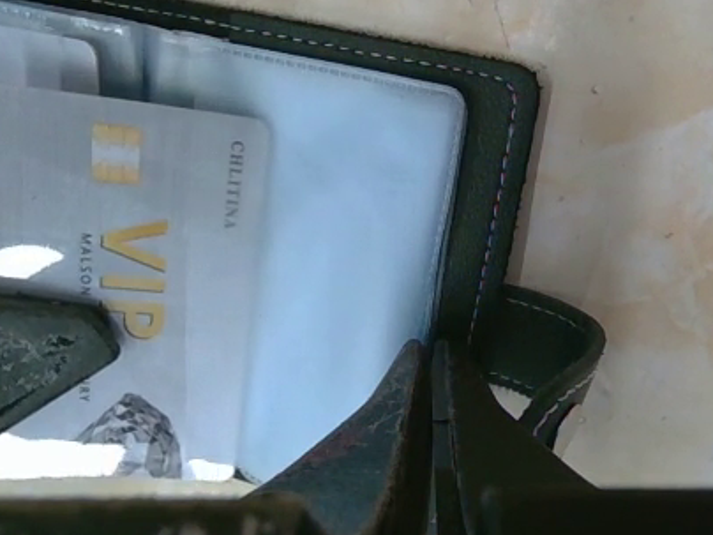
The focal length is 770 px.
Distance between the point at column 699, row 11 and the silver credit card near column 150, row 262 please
Around 11.3 centimeters.
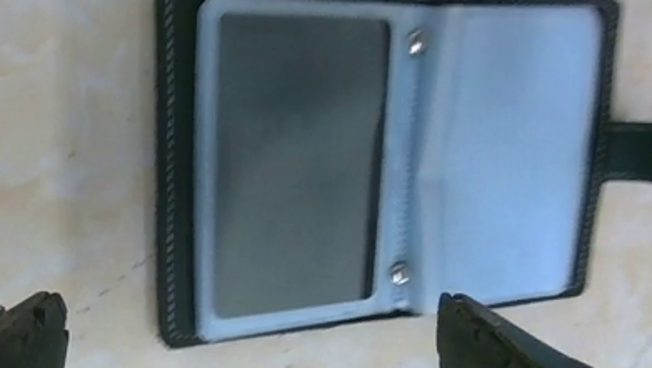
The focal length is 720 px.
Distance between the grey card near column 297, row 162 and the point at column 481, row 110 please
Around 6.2 centimeters.
